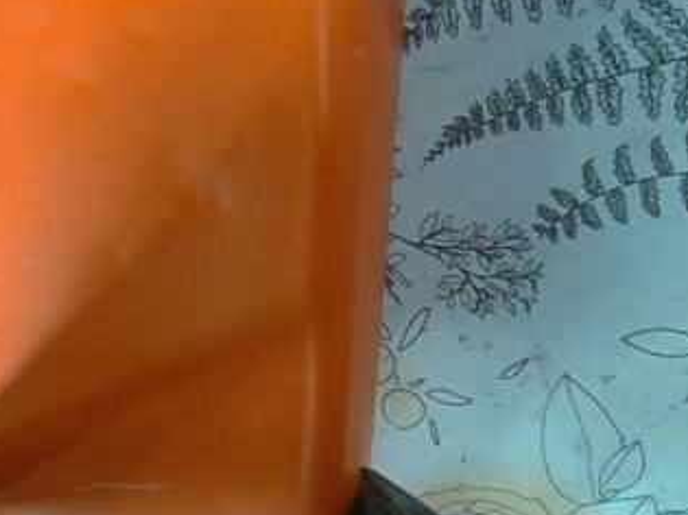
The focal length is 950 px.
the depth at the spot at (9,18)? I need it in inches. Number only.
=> 4.5
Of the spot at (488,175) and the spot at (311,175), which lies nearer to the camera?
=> spot at (311,175)
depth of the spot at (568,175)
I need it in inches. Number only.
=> 6.7
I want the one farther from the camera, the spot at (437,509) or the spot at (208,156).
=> spot at (437,509)
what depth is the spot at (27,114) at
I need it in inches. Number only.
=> 4.7
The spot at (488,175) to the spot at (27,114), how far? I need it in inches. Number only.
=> 3.3
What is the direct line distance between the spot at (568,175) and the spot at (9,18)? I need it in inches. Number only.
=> 3.8
